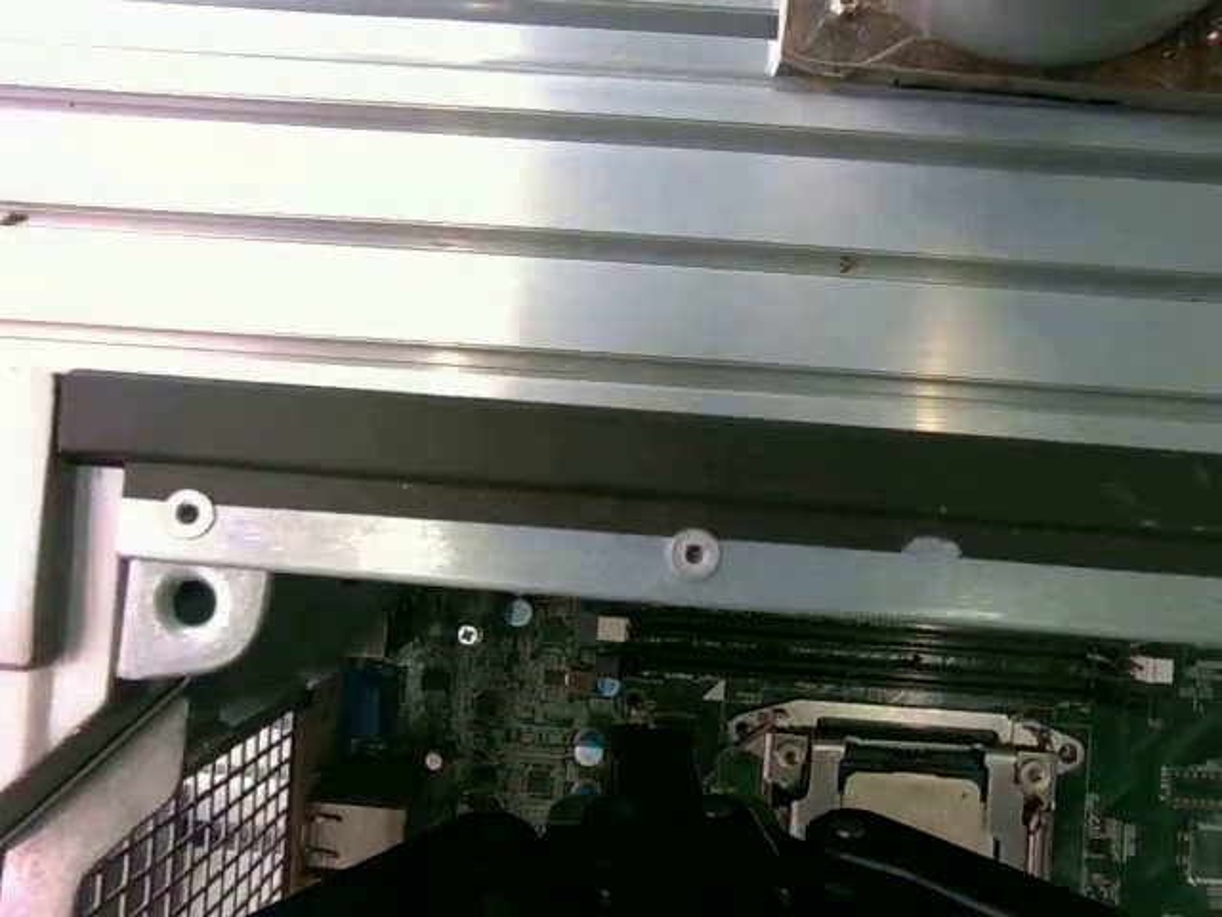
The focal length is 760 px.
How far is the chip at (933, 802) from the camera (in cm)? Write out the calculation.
Physical size ≈ 3.9 cm
Endpoints: (851, 775), (984, 819)
Size in pixels = √((984 − 851)² + (819 − 775)²) = 140 px
Depth = focal length × physical size ÷ size in pixels = 760 × 3.9 ÷ 140 = 21.2 cm
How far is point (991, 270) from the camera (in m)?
0.25
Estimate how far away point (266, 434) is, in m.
0.07
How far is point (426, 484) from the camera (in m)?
0.07
